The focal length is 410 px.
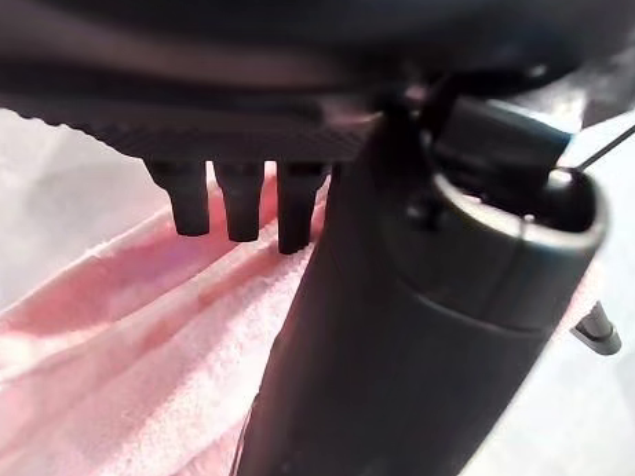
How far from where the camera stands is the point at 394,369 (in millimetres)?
62

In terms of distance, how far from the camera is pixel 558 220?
0.180 feet

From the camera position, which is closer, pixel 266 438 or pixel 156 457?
pixel 266 438

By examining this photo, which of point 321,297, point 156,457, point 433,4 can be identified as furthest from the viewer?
point 156,457

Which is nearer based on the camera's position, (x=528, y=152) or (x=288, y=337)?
(x=528, y=152)

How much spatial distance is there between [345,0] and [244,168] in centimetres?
6.8

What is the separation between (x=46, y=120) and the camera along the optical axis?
0.065 metres

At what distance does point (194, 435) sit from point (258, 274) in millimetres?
84

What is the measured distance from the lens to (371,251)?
0.200 feet

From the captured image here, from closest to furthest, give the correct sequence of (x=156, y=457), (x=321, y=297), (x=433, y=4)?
(x=433, y=4) < (x=321, y=297) < (x=156, y=457)

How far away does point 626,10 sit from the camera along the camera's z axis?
49mm

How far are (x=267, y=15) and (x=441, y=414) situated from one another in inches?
2.38

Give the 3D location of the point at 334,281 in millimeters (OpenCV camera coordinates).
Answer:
(3, 7, 68)

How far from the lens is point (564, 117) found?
0.051 m

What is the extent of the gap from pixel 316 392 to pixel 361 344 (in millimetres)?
14

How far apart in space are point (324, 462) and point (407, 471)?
0.048 feet

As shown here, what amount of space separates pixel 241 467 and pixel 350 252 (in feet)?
0.203

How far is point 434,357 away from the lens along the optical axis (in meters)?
0.061

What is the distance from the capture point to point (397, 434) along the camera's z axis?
2.68 inches

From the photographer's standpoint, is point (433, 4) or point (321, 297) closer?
point (433, 4)

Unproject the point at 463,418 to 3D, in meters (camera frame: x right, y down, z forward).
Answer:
(0.023, 0.029, 0.066)

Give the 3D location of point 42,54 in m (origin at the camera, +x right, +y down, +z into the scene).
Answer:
(-0.034, -0.023, 0.051)

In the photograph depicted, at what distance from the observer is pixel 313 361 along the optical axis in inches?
2.73
